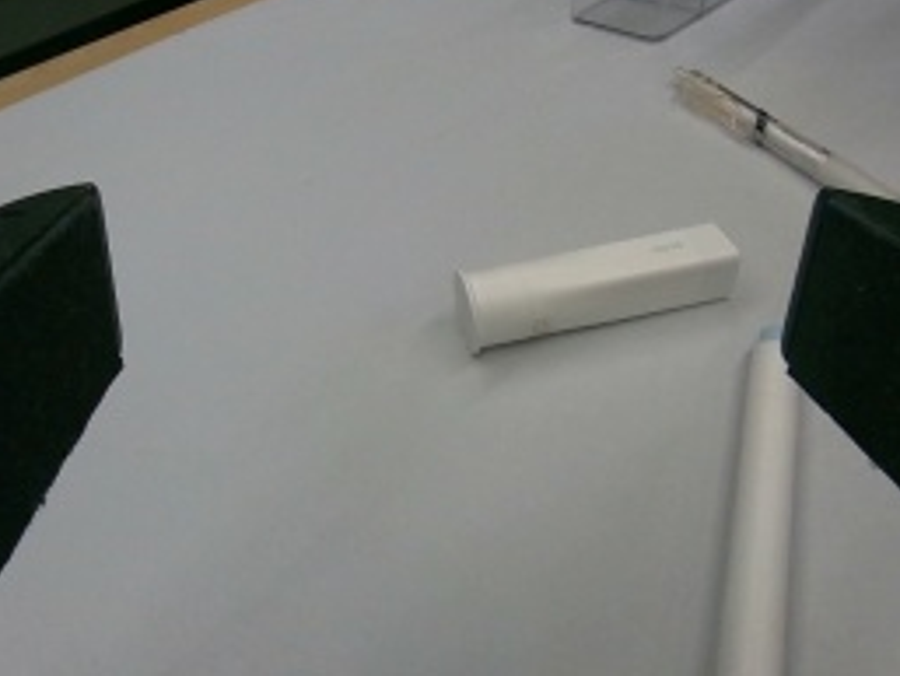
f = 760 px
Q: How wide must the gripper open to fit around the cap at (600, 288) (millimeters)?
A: Around 26 millimeters, I'd say.
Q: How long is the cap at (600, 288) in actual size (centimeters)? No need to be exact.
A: Somewhere around 9 centimeters.
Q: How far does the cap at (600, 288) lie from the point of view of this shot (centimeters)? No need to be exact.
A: Roughly 24 centimeters from the viewpoint.
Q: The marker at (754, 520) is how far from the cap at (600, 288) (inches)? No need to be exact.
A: Best guess: 3 inches.
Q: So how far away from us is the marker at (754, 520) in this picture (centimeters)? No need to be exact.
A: The camera is 18 centimeters from the marker at (754, 520).
